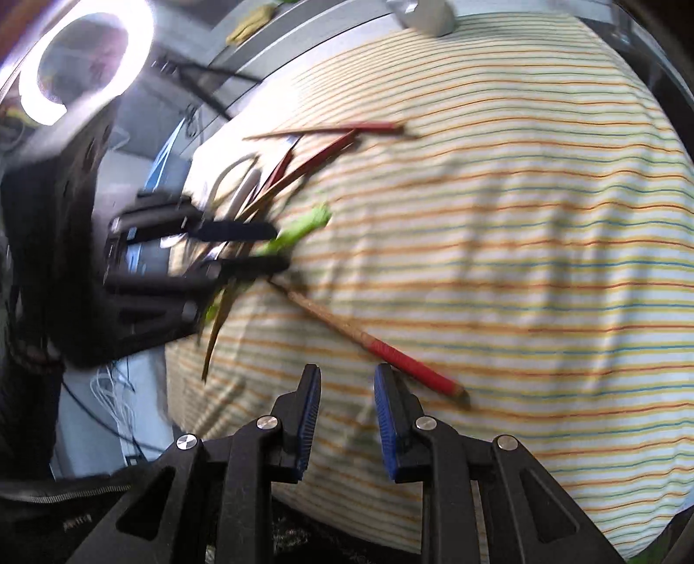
<question>Which of these is closer to the viewer: the spot at x=466, y=129 or the spot at x=379, y=162?</question>
<answer>The spot at x=466, y=129, I think.</answer>
<question>So which is further, the spot at x=278, y=179 or the spot at x=501, y=412?</question>
<answer>Looks like the spot at x=278, y=179.</answer>
<question>What's the depth to the spot at x=434, y=338 (centimetres)?</question>
<answer>Around 11.6 centimeters.</answer>
<question>How far is the spot at x=482, y=373 from where the picture was taken (centimetres)?</question>
<answer>Around 10.0 centimeters.</answer>
<question>Give me the range from the camera to the spot at x=575, y=246. I need it in centimetres.</question>
<answer>The camera is 8.5 centimeters from the spot at x=575, y=246.</answer>
